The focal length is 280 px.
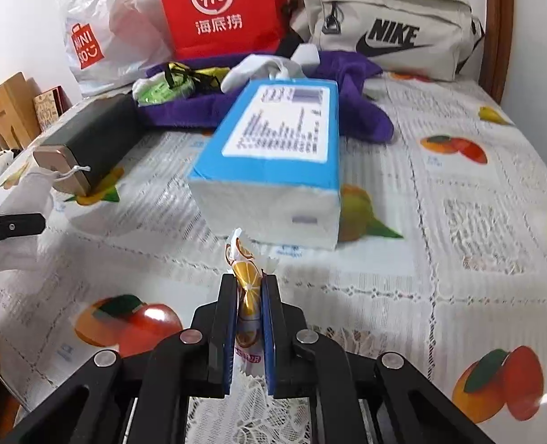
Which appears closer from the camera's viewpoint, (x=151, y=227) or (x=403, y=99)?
(x=151, y=227)

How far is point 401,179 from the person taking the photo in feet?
0.735

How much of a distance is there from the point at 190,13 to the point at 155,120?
0.301 metres

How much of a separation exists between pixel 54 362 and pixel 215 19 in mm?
561

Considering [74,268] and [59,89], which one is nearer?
[74,268]

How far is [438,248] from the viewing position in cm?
17.4

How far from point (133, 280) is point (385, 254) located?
17.5 centimetres

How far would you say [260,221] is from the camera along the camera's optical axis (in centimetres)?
17.1

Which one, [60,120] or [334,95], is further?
[60,120]

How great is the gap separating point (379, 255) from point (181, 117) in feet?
0.809

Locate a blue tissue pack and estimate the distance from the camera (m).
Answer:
(275,149), 0.162 m

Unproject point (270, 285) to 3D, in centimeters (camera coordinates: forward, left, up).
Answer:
(10.9, 0.1, -2.5)

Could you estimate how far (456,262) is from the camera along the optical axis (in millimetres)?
164

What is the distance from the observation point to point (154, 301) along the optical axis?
165 millimetres

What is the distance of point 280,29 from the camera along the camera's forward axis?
0.426 m

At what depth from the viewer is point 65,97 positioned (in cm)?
69.4

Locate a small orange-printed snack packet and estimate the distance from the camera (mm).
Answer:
[246,293], 111 mm

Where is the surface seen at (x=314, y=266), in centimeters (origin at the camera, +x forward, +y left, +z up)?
(17.5, -2.6, -2.8)

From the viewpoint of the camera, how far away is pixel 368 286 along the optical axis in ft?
0.532
